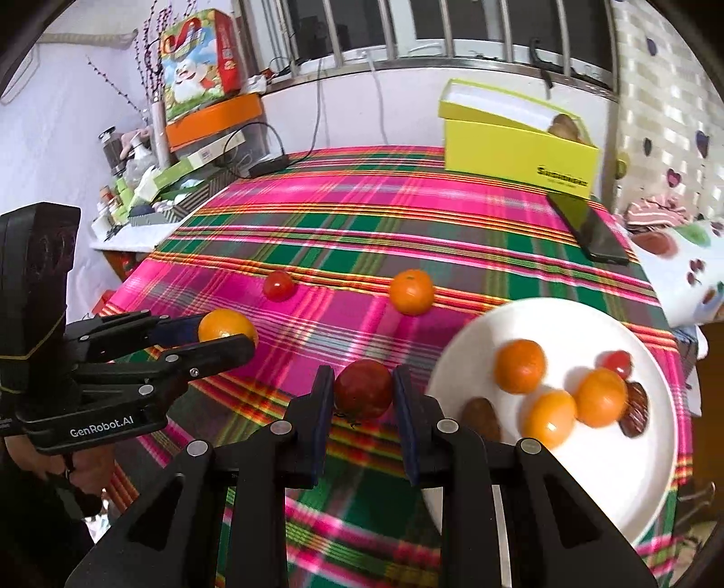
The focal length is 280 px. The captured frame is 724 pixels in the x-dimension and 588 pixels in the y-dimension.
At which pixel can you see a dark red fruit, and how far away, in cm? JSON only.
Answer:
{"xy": [363, 390], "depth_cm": 10.6}

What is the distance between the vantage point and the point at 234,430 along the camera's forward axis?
16.9 centimetres

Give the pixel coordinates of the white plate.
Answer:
(643, 489)

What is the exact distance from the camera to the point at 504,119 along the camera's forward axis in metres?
0.314

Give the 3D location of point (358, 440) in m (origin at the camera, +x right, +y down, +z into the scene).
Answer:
(-0.001, 0.084, 0.157)

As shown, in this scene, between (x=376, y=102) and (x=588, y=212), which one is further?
(x=376, y=102)

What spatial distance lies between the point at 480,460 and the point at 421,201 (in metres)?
0.344

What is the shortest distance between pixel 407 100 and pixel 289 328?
2.011 feet

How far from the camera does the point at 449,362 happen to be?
15.6 centimetres

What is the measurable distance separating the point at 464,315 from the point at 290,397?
0.145m

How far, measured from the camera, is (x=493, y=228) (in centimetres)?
28.9

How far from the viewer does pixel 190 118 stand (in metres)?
0.510

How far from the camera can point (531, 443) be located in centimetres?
6.4

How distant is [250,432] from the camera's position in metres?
0.168

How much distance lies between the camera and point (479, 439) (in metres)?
0.070

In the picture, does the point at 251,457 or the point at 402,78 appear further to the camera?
the point at 402,78

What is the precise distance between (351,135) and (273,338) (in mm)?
640

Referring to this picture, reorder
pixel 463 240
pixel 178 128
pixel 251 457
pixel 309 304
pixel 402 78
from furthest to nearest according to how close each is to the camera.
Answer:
pixel 178 128
pixel 402 78
pixel 463 240
pixel 309 304
pixel 251 457

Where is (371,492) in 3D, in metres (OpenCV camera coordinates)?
(0.006, 0.108, 0.132)
